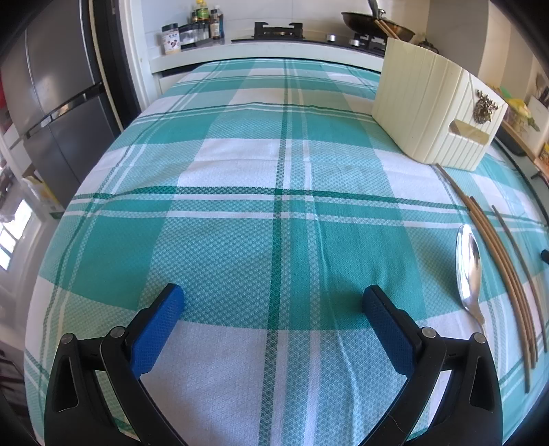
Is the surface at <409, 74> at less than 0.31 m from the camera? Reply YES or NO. YES
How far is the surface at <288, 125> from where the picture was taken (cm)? 21.8 cm
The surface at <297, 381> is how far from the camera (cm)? 8.4 cm
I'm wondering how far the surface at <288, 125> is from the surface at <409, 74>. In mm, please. 156 mm
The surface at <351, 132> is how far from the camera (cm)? 21.6 cm
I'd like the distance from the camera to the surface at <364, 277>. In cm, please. 11.7 cm
